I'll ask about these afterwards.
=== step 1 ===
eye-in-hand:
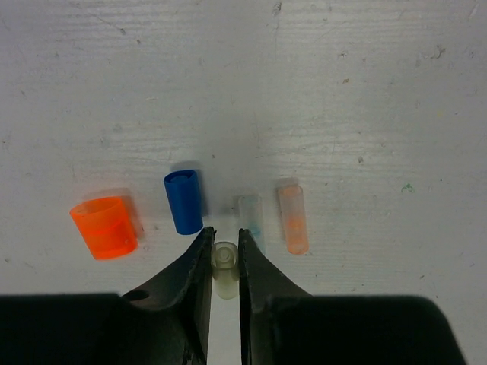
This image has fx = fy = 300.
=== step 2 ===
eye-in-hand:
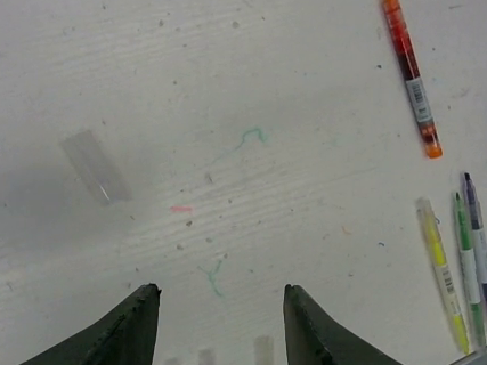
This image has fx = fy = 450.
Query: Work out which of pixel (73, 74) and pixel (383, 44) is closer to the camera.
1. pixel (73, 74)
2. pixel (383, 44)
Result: 1.
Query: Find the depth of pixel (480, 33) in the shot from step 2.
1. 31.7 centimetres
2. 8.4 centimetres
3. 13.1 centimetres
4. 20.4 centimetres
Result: 1.
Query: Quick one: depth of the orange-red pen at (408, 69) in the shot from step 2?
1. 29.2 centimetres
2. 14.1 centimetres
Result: 1.
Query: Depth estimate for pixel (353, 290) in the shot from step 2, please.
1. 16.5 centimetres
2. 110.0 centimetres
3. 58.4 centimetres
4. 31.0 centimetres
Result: 4.
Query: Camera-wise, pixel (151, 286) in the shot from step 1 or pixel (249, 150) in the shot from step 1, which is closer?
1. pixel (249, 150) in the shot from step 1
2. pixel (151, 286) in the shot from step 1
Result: 2.
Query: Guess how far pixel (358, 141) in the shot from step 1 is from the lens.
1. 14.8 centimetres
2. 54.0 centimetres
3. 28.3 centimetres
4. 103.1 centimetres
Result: 1.
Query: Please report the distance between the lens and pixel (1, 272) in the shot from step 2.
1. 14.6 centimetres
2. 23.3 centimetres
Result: 2.
